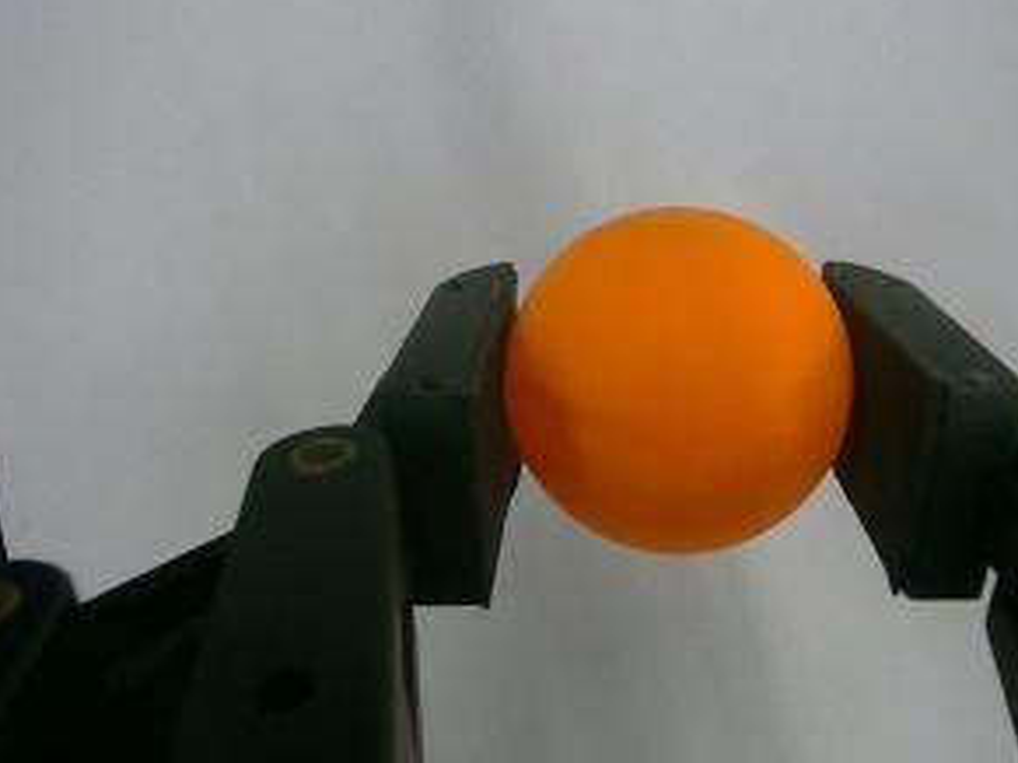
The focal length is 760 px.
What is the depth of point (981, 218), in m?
0.184
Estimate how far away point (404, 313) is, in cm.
19.5
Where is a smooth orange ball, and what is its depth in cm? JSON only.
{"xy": [680, 358], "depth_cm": 8.8}
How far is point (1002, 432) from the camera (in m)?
0.077
